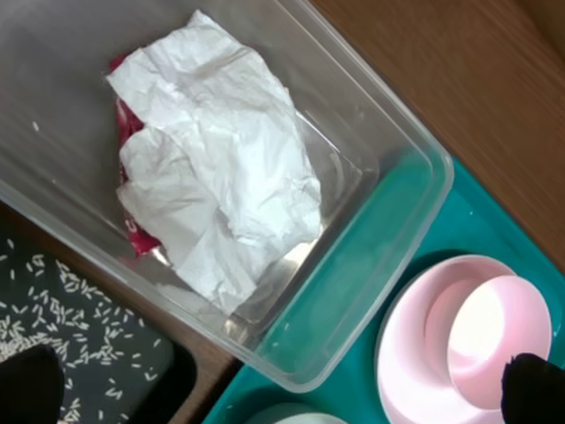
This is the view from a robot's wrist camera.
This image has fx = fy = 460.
Q1. how far apart the surface at (x=32, y=191) and the surface at (x=30, y=308)
Answer in inches.
A1. about 3.1 inches

Q2. how far apart the surface at (x=115, y=391) and the surface at (x=107, y=349)
Answer in inches.
A2. about 1.3 inches

Q3. how far apart the surface at (x=205, y=137) and the surface at (x=91, y=282)
Answer in inches.
A3. about 5.3 inches

Q4. I'd like the distance from the camera to the surface at (x=32, y=191). Answer in inches.
A4. about 12.1 inches

Q5. How far does the camera sit from the surface at (x=291, y=165), in inches?
A5. about 13.3 inches

Q6. What is the distance between the camera and the surface at (x=30, y=308), in inches?
A6. about 12.4 inches

Q7. Say the depth of the surface at (x=205, y=137). Answer in inches.
A7. about 11.7 inches

Q8. Estimate the camera's range to the surface at (x=91, y=282). Answer in inches.
A8. about 13.0 inches

